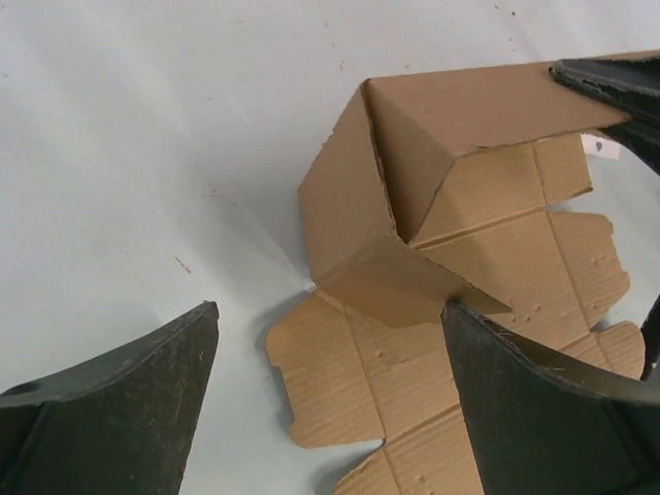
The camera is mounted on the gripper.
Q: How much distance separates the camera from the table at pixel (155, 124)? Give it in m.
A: The depth of the table at pixel (155, 124) is 0.199m.
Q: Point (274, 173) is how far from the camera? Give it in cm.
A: The z-distance from the camera to point (274, 173) is 21.9cm.
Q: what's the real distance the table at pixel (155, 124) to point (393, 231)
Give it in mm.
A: The direct distance between the table at pixel (155, 124) and point (393, 231) works out to 144mm.
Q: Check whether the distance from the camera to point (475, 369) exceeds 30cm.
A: no
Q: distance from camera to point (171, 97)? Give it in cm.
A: The depth of point (171, 97) is 20.5cm.
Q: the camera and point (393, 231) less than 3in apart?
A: no
